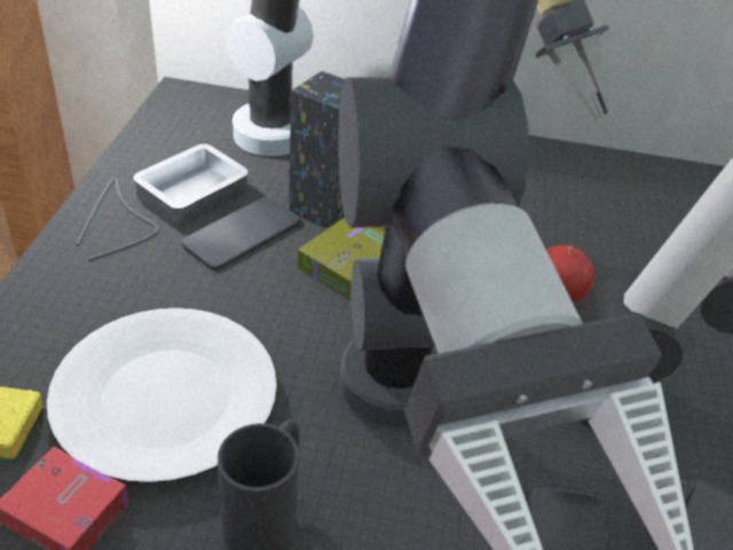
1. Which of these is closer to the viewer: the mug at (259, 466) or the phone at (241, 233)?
the mug
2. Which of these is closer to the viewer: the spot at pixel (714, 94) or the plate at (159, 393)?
the plate at (159, 393)
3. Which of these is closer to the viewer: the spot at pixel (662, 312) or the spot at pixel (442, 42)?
the spot at pixel (442, 42)
